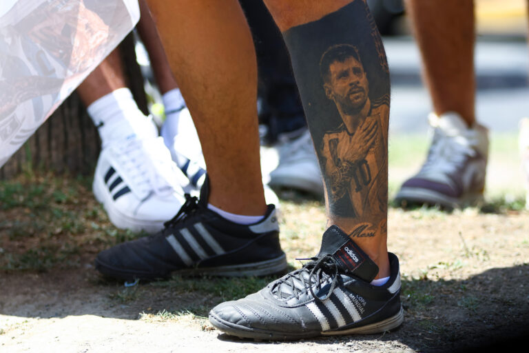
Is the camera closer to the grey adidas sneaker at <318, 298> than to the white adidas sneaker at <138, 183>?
Yes.
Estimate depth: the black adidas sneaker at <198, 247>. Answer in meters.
1.393
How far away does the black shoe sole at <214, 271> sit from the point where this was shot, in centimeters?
142.0
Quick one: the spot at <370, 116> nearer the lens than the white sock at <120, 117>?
Yes.
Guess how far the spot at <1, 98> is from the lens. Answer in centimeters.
125.8
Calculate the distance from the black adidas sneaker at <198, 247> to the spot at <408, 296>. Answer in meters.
0.326
